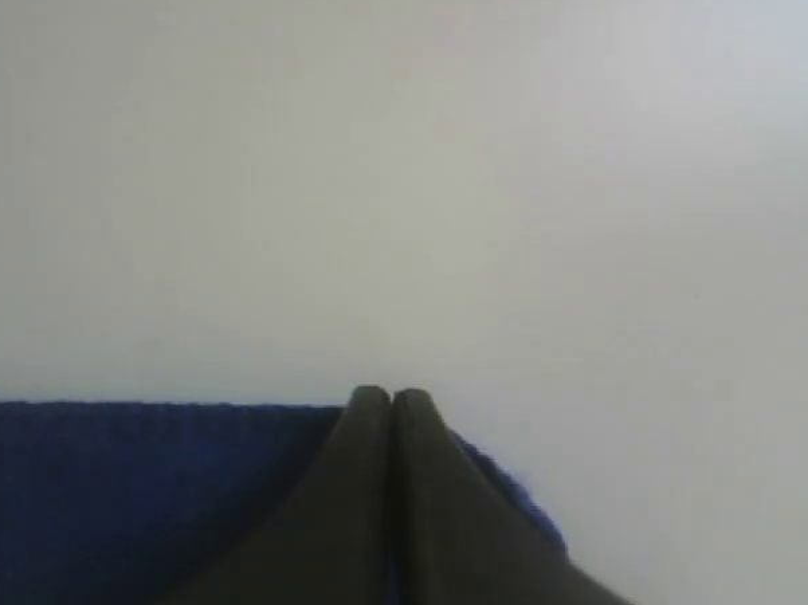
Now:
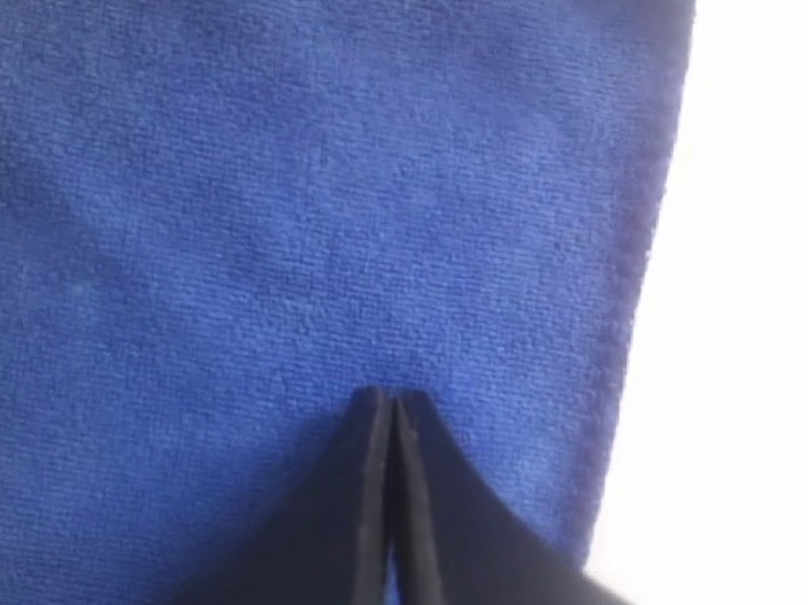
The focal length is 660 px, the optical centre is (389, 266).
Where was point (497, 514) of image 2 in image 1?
on the gripper
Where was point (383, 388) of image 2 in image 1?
moved
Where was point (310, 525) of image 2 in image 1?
on the gripper
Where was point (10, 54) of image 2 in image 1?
out of view
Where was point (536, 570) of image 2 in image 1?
on the gripper
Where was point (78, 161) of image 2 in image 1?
out of view
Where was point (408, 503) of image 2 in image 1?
on the gripper
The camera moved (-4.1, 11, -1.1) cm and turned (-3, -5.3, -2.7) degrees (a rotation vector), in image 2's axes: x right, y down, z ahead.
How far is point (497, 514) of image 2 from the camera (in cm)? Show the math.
Same point in image 1: it moves with the camera, so can't triangulate
Estimated depth ~ 7.8 cm
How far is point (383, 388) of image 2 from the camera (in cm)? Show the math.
Same point in image 1: it moved, so can't triangulate
Estimated depth ~ 11.6 cm
